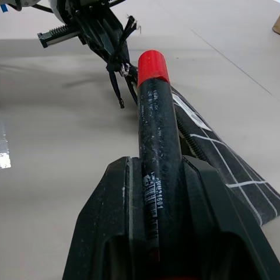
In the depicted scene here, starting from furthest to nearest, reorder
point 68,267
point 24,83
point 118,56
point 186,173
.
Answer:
point 24,83
point 118,56
point 186,173
point 68,267

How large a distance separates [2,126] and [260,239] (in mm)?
256

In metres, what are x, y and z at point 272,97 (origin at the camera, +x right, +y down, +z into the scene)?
(0.190, -0.062, 0.336)

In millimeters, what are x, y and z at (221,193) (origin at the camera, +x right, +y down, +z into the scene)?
(23, 15, 66)

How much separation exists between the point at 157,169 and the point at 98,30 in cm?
18.9

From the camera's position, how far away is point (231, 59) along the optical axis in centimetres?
40.1

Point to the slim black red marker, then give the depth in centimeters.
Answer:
(154, 117), 9.9 centimeters

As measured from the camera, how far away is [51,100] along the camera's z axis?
272 millimetres

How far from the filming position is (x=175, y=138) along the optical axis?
0.093 metres

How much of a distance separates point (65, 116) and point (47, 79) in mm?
77

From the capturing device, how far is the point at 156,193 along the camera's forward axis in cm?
7.2

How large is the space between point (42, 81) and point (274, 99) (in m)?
0.320

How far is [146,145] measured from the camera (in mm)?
90

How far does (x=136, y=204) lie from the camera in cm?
6.6

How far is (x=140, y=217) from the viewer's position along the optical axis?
0.064 meters

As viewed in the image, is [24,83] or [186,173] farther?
[24,83]

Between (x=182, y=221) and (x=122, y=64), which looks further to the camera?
(x=122, y=64)

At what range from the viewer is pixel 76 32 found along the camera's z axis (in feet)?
0.794
